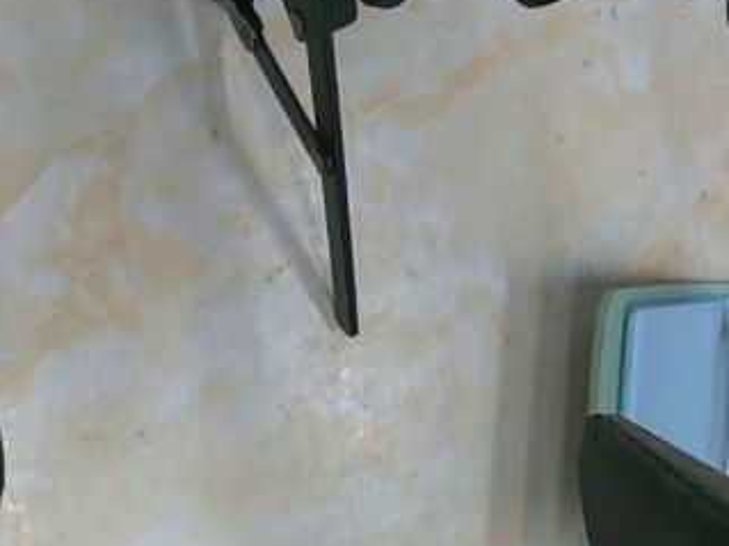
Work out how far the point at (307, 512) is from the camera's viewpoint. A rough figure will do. I'd estimate 12 inches.
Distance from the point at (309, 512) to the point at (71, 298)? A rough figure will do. It's about 4 inches.
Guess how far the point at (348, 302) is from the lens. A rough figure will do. I'd say 11 inches.
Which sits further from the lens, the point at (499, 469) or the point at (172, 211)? It's the point at (499, 469).
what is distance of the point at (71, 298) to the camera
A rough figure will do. Its depth is about 11 inches.
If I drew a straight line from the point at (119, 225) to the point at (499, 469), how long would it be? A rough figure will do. Straight line: 6 inches.
